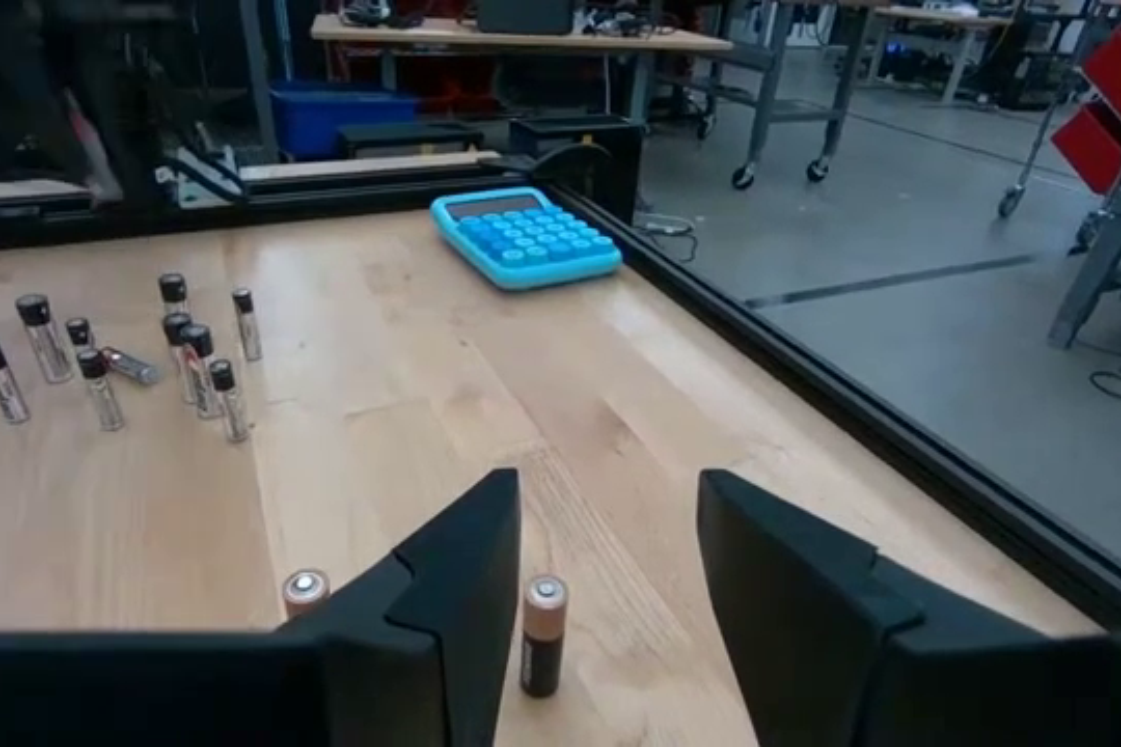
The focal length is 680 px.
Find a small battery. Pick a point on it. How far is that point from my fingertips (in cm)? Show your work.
Where the fingertips would meet: at (613, 491), depth ≈ 10.9 cm
Small battery: at (308, 582), depth ≈ 20.8 cm
Forward = object depth - fingertip depth = 20.8 - 10.9 = 9.9 cm
Right of the fingertips ≈ -8.5 cm
Down from the fingertips ≈ 4.5 cm
Straight-line distance = √(forward² + right² + down²) = √(9.9² + (-8.5)² + 4.5²) = 13.8 cm
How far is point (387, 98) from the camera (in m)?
2.466
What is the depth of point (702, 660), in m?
0.245
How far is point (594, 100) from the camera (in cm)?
320.8
